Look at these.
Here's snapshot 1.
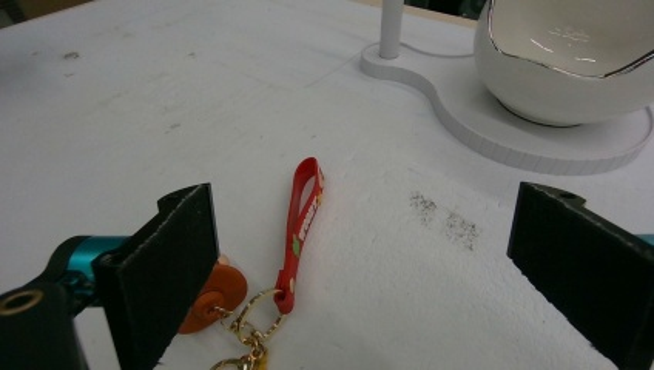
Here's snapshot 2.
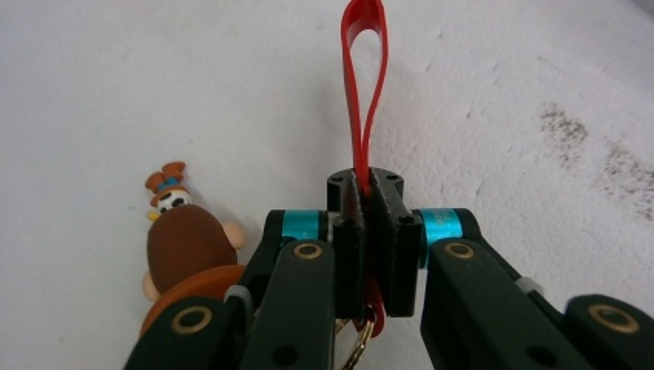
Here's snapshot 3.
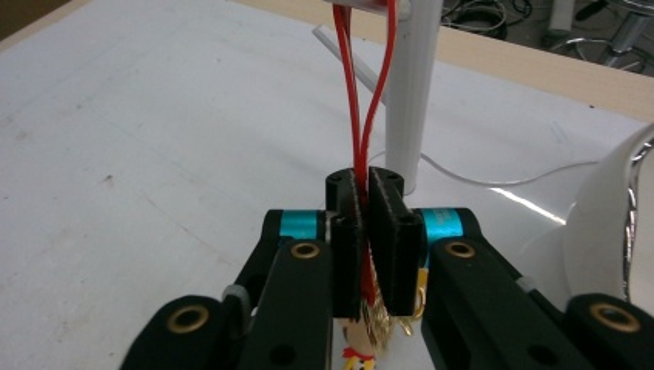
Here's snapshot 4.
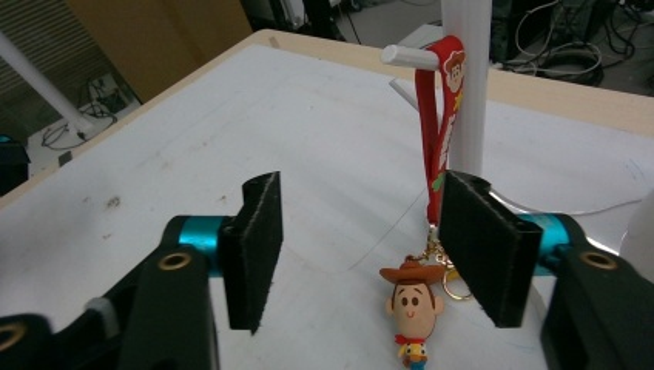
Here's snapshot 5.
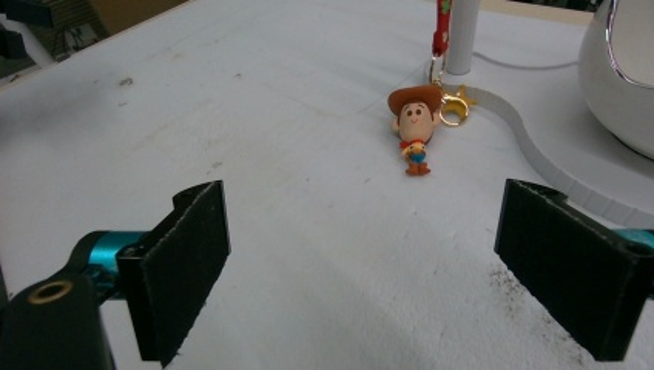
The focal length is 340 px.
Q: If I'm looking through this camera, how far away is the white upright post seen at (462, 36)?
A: 265 mm.
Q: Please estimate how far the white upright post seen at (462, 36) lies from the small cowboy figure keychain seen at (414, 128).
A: 94 mm.
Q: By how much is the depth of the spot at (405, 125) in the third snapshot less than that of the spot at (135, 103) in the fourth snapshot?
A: 1908 mm.
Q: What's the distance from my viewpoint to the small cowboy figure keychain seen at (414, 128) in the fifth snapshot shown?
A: 239 mm.
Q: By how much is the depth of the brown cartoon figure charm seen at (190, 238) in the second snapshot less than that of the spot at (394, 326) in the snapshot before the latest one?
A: 112 mm.
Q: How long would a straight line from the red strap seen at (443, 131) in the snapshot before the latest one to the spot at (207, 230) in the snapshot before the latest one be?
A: 125 mm.
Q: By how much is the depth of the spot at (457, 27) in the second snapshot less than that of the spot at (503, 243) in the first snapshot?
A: 51 mm.
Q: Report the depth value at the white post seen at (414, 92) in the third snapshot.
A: 146 mm.
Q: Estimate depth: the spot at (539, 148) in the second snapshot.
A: 131 mm.
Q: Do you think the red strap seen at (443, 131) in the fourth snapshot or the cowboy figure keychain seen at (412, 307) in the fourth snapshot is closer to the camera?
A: The red strap.
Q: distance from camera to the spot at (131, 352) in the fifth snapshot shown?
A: 185 mm.
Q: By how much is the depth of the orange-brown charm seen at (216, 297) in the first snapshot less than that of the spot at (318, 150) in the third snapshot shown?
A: 94 mm.
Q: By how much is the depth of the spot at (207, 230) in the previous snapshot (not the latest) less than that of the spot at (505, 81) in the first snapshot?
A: 160 mm.
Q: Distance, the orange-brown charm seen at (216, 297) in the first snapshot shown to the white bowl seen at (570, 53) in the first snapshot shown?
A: 322 mm.
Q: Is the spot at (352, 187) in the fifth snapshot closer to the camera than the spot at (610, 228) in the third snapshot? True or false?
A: False.
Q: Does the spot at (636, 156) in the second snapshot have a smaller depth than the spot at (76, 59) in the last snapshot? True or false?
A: True.
